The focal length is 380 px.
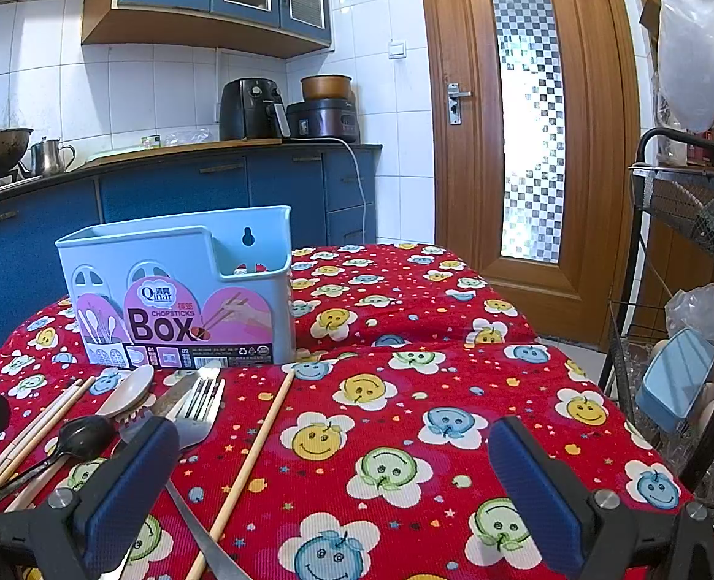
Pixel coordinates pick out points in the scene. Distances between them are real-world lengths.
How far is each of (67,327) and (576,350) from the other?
5.365 ft

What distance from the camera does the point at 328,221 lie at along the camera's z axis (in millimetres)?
1431

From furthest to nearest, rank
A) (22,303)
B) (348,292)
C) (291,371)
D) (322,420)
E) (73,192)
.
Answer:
(73,192) > (22,303) > (348,292) > (291,371) > (322,420)

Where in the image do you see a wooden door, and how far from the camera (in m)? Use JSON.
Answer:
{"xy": [521, 119], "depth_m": 1.270}

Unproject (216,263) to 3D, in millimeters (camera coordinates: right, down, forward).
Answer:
(-93, -18, 236)

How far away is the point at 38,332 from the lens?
0.309 meters

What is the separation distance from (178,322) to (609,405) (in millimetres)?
297

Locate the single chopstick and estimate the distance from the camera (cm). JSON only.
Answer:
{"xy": [233, 493], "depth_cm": 14.6}

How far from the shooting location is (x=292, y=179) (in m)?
1.227

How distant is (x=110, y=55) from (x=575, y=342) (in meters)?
2.172

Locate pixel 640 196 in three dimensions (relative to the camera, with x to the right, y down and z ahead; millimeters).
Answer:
(396, -136, 404)

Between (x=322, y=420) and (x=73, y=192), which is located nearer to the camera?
(x=322, y=420)

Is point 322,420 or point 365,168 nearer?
point 322,420

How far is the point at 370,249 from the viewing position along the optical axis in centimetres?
56.1

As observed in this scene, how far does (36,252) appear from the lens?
0.569 metres

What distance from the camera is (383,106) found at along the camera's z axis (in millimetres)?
1555

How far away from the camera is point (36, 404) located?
198 mm

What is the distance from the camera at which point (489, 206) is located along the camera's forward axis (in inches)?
57.01

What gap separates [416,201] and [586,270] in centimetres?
79.3

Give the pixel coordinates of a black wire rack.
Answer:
(711, 279)
